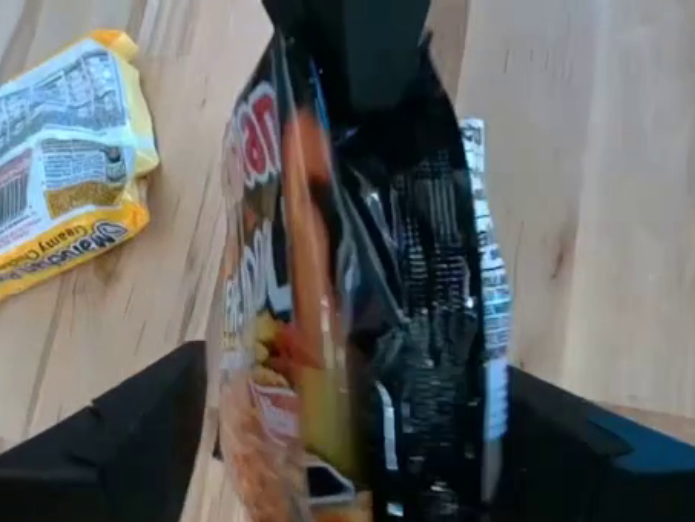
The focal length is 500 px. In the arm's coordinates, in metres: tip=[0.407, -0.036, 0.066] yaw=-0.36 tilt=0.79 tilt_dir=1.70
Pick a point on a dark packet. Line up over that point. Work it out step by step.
Dark packet: pixel (352, 367)
Going straight down, the gripper lands at: (327, 361)
Error right in the image ≈ 0.015 m
Error up in the image ≈ -0.006 m
Image right, in the arm's axes = (cos(yaw), sin(yaw)) = (cos(-0.36), sin(-0.36)) = (0.936, -0.352)
Image up, in the arm's axes = (-sin(yaw), cos(yaw)) = (0.352, 0.936)
Move = error right × image right + error up × image up = 0.015 × (0.936, -0.352) + (-0.006) × (0.352, 0.936) = (0.012, -0.011) m
New position = tip + move = (0.407, -0.036) + (0.012, -0.011) = (0.419, -0.047) m
Length of the move = √(0.012² + (-0.011)²) = 0.016 m
Lined up to begin with (within 0.02 m)? 0.016 < 0.02, so yes
